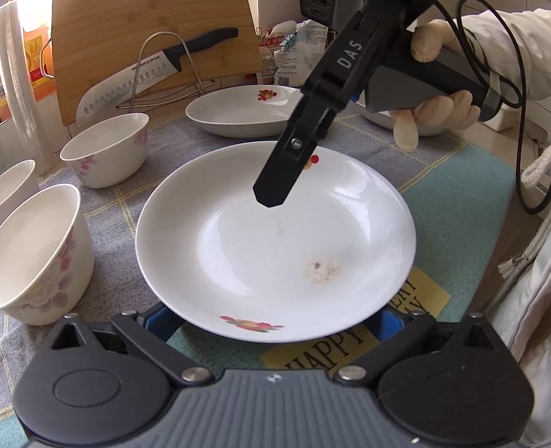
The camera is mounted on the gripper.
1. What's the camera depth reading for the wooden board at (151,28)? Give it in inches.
approx. 12.1 inches
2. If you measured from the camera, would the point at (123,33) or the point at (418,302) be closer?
the point at (418,302)
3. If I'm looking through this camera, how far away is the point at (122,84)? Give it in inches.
approx. 12.3 inches
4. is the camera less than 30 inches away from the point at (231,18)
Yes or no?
yes
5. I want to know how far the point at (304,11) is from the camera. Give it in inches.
approx. 6.9 inches
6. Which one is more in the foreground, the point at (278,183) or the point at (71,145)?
the point at (278,183)
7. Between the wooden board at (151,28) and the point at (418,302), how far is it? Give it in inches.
approx. 19.4 inches
